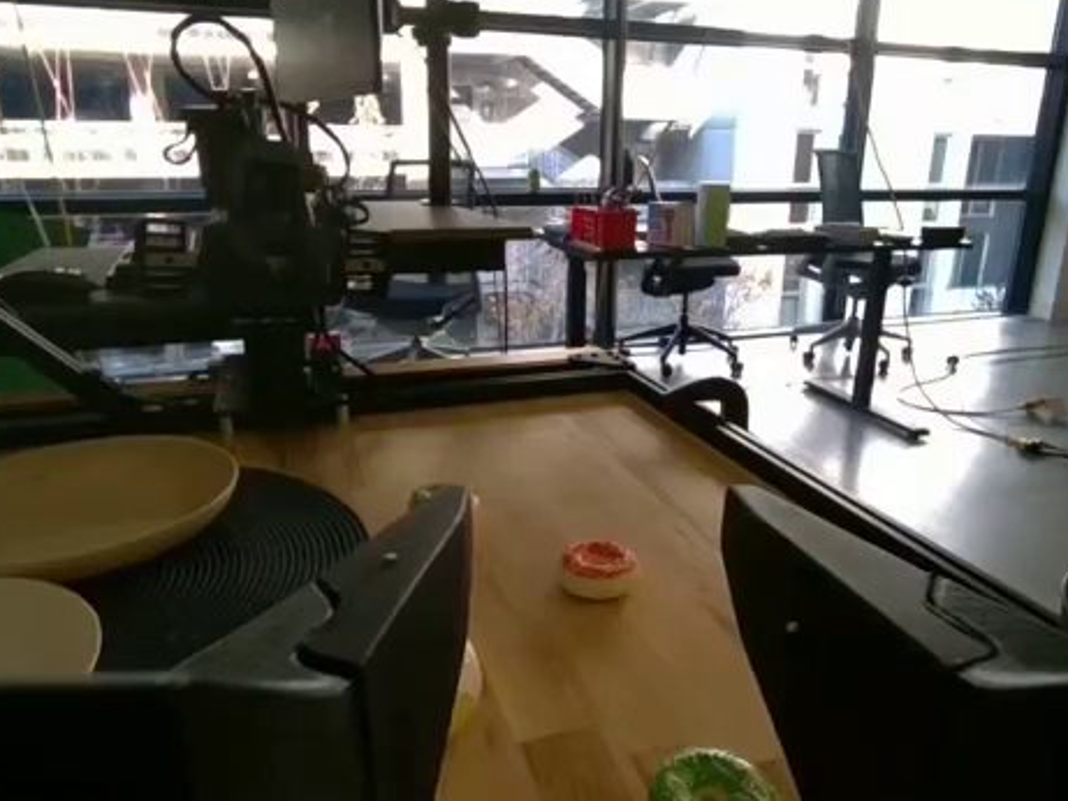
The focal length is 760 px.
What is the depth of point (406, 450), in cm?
66.8
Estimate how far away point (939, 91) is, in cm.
435.0
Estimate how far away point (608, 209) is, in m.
2.719
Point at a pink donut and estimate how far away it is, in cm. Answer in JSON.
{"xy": [596, 572], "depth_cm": 44.7}
